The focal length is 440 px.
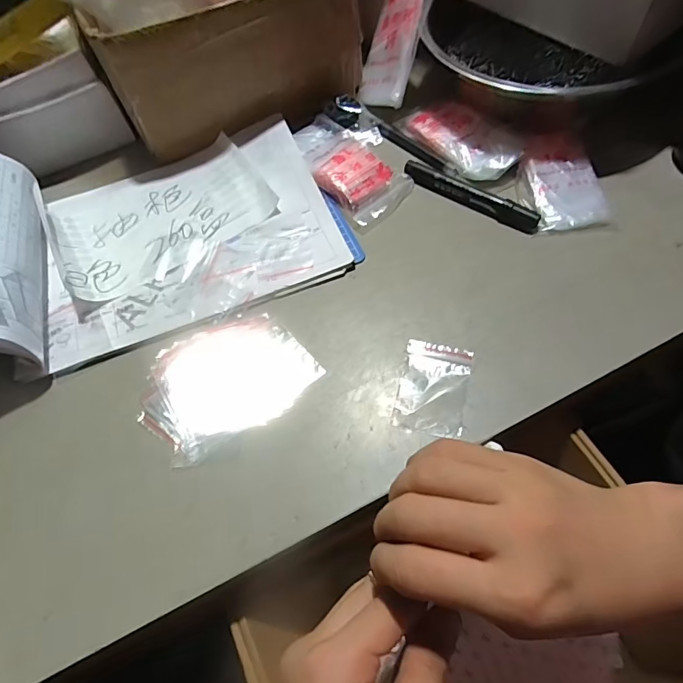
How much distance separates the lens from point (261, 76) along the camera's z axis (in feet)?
1.467

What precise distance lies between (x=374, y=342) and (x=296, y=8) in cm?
32.2

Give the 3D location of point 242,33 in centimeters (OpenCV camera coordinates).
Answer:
(-9.0, -28.0, 41.1)

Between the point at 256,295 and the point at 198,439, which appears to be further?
the point at 256,295

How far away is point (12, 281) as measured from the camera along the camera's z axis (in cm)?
34.7

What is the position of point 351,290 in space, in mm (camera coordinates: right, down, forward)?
(9, -42, 372)

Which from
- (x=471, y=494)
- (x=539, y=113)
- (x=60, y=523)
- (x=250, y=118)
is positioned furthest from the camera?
(x=250, y=118)

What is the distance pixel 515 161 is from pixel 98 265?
39.4 cm

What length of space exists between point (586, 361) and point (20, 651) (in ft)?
1.371

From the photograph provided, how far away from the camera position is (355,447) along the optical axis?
0.982ft

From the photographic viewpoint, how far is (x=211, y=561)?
0.896 feet

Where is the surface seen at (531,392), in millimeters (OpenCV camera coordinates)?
(136, 37, 312)

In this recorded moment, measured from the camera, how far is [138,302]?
0.386 m

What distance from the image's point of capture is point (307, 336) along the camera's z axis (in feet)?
1.148

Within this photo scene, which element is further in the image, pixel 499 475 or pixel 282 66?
pixel 282 66

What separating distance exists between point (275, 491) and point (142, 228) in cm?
29.4

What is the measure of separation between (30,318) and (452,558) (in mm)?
351

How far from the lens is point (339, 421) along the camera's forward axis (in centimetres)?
31.0

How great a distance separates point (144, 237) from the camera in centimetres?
42.6

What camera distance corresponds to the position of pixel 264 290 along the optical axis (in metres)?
0.373

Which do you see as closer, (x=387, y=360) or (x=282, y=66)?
(x=387, y=360)

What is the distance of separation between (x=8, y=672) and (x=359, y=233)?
1.294 feet

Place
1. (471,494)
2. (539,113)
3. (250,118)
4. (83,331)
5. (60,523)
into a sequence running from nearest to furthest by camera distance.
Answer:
1. (471,494)
2. (60,523)
3. (83,331)
4. (539,113)
5. (250,118)
